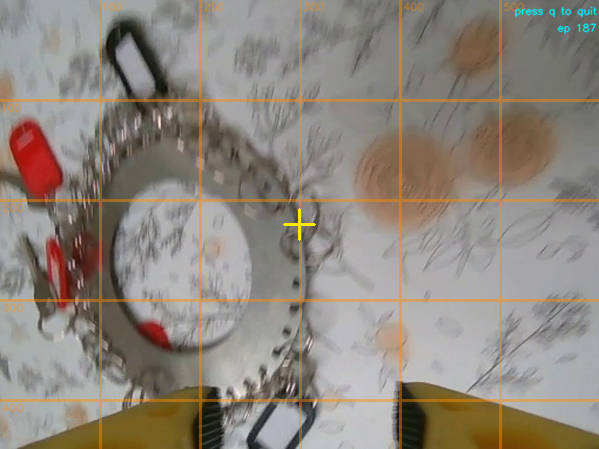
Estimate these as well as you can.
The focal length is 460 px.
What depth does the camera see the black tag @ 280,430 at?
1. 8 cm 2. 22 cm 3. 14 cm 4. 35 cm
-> 2
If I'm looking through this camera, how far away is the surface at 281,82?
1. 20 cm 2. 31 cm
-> 1
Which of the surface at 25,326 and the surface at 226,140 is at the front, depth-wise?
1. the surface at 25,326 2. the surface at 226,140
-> 2
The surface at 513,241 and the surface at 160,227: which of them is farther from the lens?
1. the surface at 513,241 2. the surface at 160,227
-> 2
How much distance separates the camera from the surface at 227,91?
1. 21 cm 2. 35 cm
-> 1
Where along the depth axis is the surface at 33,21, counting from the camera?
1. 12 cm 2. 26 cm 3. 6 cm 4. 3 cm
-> 2
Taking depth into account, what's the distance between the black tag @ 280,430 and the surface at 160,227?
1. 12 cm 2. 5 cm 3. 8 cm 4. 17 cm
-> 1
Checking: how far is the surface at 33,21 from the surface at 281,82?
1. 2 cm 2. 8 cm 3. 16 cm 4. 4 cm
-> 3
